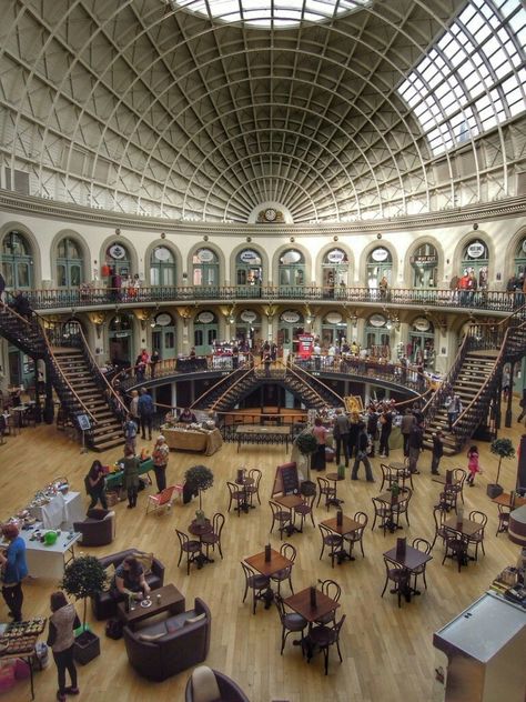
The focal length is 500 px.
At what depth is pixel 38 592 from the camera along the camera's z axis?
32.9ft

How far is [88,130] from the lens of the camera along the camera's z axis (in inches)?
1056

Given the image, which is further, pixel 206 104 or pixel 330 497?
pixel 206 104

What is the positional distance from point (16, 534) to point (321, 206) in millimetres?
32576

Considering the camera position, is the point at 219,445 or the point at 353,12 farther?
the point at 353,12

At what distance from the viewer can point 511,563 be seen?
10969 mm

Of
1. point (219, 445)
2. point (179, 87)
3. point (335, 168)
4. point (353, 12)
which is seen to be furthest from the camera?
point (335, 168)

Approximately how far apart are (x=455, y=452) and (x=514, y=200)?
514 inches

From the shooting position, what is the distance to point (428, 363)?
29609 millimetres

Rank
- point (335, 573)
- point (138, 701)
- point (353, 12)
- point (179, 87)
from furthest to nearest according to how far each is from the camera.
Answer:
point (179, 87) → point (353, 12) → point (335, 573) → point (138, 701)

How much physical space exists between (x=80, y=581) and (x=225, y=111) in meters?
31.2

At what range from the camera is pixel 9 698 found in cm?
748

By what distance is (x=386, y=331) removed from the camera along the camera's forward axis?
32.8 metres

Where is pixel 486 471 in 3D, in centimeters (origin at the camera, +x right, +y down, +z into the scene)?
(727, 391, 1636)

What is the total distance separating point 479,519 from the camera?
13.1m

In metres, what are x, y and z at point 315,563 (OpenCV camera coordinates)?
(1.15, 4.65, 11.00)

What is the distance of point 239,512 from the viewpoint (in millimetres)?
13383

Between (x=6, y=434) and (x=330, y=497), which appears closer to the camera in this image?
(x=330, y=497)

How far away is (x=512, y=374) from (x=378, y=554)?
40.1 feet

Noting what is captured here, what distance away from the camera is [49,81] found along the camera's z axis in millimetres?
22969

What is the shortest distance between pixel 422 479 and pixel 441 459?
2.06 metres

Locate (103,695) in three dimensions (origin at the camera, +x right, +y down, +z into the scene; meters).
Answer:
(-2.37, 5.13, 7.48)

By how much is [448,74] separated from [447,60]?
142 cm
